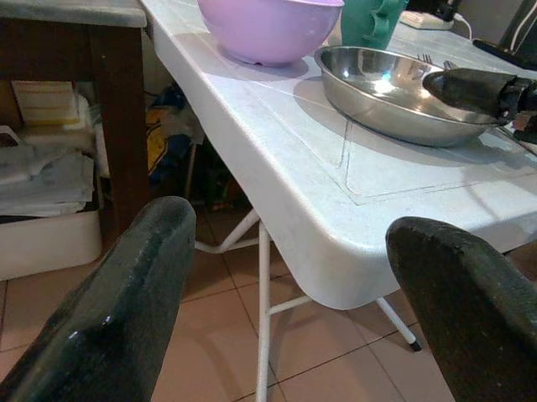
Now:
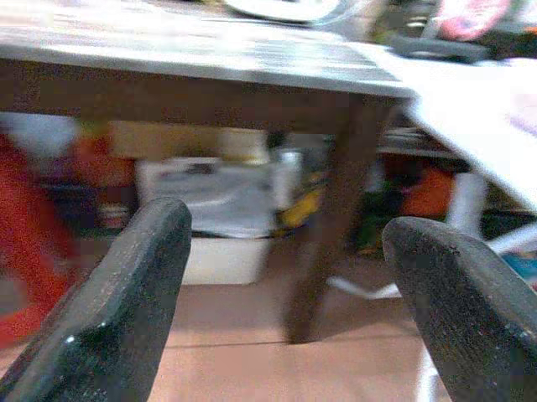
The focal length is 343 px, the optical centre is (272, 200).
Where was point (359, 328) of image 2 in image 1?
[211, 284]
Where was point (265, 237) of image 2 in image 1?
[84, 210]
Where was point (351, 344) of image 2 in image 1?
[202, 302]
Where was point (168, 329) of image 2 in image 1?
on the gripper
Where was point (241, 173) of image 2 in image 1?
[52, 143]
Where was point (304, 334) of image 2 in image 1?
hidden
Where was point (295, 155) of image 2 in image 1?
hidden
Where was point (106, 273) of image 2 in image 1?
on the gripper
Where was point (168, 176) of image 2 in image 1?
out of view
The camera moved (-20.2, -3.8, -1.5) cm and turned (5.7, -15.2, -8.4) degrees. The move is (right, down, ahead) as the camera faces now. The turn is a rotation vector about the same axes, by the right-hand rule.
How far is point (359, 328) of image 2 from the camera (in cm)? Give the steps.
In image 1: (211, 284)
Lens distortion: small
Without the rotation = (211, 284) rotated by (-5.7, 15.2, 8.4) degrees = (288, 316)
Shift in x = 288 - 359 = -71 px
Pixels from centre = 288 - 272 = 16 px
Depth = (focal length · move right - pixels from centre · move ahead) / shift = (343 · (-20.2) - 16 · (-1.5)) / (-71) = (-6928.6 - (-24)) / (-71) = -6904.6 / (-71) = 97.2 cm
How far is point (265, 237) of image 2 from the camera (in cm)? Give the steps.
In image 1: (84, 210)
Lens distortion: small
Without the rotation = (84, 210) rotated by (-5.7, 15.2, 8.4) degrees = (187, 223)
Shift in x = 187 - 265 = -78 px
Pixels from centre = 187 - 272 = -85 px
Depth = (focal length · move right - pixels from centre · move ahead) / shift = (343 · (-20.2) - (-85) · (-1.5)) / (-78) = (-6928.6 - 127.5) / (-78) = -7056.1 / (-78) = 90.5 cm
